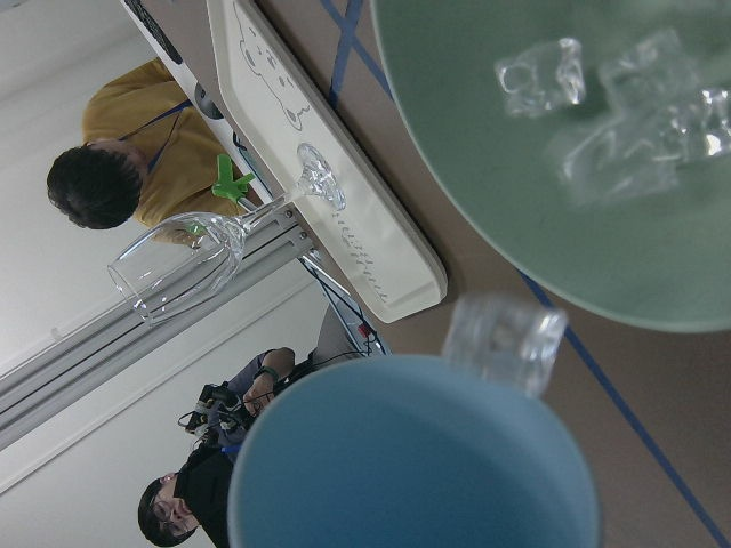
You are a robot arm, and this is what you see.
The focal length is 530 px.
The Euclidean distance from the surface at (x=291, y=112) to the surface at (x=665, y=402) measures 35 cm.
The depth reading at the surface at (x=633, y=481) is 33 cm.
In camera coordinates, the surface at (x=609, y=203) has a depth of 17 cm.
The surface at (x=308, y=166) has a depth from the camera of 48 cm.
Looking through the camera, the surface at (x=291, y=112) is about 46 cm away.
